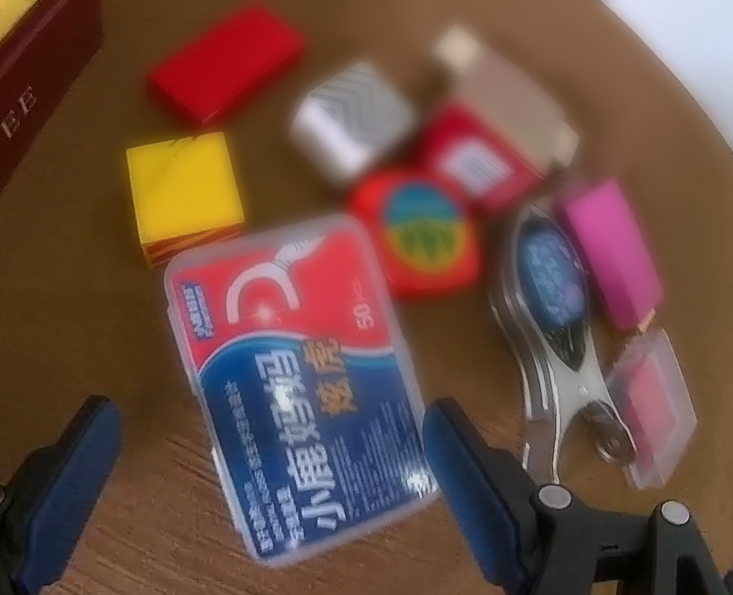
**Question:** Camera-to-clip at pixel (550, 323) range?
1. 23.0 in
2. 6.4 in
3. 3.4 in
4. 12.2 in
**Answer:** 2.

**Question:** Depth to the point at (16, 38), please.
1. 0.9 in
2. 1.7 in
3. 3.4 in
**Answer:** 3.

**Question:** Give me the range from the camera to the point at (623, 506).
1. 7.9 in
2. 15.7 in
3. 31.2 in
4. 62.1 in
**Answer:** 1.

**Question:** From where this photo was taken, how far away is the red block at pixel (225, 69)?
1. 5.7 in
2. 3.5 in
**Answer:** 1.

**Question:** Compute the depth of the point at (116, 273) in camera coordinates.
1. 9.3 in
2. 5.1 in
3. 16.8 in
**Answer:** 2.

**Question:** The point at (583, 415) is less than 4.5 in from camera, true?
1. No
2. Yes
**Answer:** 1.

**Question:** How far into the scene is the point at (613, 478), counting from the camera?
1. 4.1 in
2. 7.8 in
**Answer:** 2.

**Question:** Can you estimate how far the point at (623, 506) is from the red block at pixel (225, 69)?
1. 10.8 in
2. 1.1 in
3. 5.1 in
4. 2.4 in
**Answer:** 1.

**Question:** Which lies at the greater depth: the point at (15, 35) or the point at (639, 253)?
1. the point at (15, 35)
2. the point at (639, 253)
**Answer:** 2.

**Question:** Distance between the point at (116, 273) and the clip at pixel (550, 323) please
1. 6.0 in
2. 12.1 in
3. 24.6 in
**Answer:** 1.

